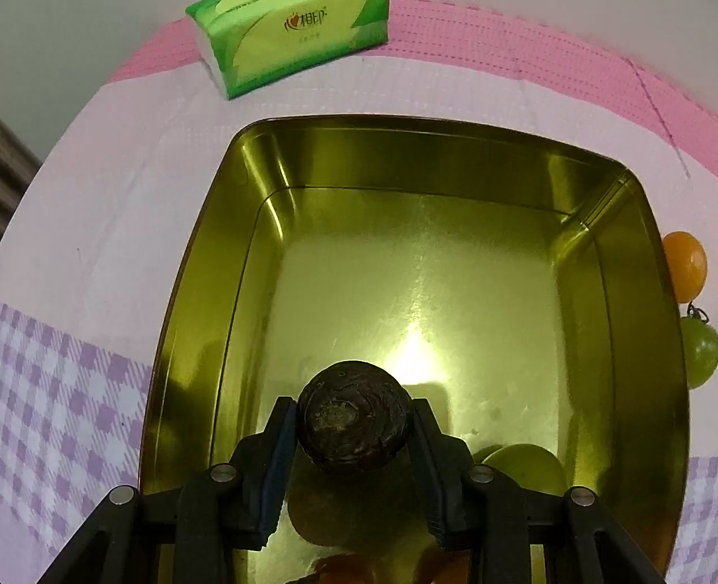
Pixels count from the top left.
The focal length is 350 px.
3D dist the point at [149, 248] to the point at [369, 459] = 15.1 cm
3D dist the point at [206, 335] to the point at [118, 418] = 7.3 cm
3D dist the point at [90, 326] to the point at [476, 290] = 19.5 cm
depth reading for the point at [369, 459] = 9.9 cm
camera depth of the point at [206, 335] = 11.6 cm
